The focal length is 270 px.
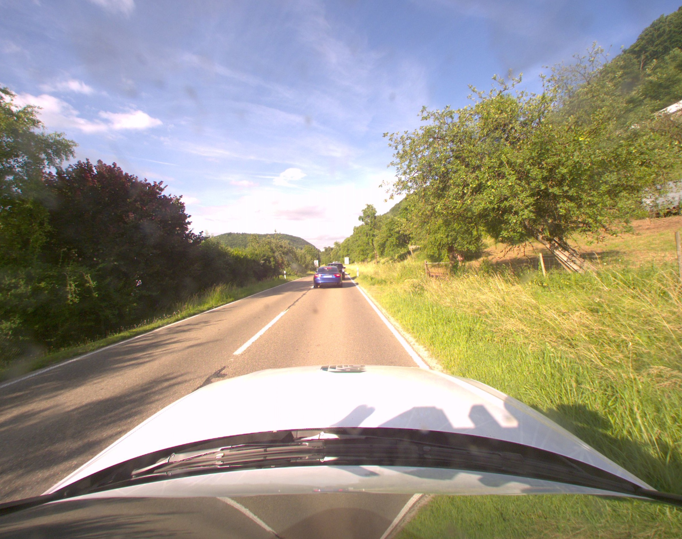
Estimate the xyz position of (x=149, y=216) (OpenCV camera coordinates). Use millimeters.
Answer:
(-8650, -2357, 12211)

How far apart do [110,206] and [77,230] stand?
61.9 inches

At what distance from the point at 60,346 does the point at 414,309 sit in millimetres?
11743

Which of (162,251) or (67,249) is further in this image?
(162,251)

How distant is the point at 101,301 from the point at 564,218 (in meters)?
15.4

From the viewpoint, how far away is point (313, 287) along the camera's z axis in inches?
704

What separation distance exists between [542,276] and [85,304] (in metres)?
15.0

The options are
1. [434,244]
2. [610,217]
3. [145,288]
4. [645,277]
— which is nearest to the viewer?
[645,277]

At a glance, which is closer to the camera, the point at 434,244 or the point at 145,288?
the point at 145,288

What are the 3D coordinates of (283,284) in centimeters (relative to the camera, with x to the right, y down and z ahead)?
(-479, 121, 2281)

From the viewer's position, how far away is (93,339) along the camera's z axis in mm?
10796

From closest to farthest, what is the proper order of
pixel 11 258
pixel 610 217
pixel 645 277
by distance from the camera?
1. pixel 645 277
2. pixel 610 217
3. pixel 11 258

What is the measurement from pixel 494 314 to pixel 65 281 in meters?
12.8

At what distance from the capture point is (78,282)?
9734 millimetres

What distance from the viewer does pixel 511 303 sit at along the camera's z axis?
19.3 ft

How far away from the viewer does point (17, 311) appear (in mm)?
7848

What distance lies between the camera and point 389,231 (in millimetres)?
35890

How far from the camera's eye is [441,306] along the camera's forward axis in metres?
8.02

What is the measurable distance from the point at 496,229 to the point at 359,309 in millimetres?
5250

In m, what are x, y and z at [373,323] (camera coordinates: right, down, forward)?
(0.83, 1.35, 7.03)

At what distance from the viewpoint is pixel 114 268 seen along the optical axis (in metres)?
11.6

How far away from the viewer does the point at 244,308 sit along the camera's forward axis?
990 cm
